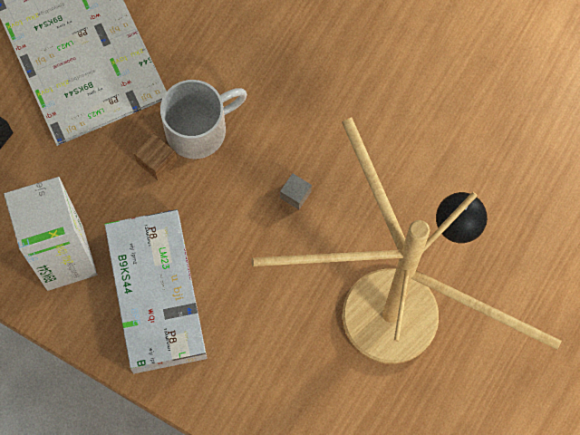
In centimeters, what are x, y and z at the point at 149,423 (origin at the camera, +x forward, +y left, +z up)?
(250.2, 25.7, -37.8)

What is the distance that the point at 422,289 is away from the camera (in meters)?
1.710

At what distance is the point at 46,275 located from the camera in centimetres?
166.1

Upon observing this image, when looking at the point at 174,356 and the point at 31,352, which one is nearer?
the point at 174,356

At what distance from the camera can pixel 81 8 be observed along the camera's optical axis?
1.827m

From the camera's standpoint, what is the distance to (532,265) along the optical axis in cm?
173.5

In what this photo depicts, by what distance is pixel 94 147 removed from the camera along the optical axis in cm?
177.8

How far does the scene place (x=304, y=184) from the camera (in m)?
1.734

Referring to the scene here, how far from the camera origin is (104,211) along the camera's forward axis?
1.752m

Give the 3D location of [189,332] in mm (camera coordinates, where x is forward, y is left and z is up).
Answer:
(1667, 122, -140)

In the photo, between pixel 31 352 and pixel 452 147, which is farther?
pixel 31 352

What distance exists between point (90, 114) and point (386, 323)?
0.473 meters

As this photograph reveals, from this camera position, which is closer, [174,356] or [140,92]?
[174,356]

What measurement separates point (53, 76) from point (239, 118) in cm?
25.3

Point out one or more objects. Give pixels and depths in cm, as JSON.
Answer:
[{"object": "cube", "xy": [155, 156], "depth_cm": 173.5}, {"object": "box", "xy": [155, 292], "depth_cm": 168.1}]

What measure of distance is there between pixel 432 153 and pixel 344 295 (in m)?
0.224

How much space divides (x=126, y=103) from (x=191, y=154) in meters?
0.114

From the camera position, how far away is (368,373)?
169.2cm
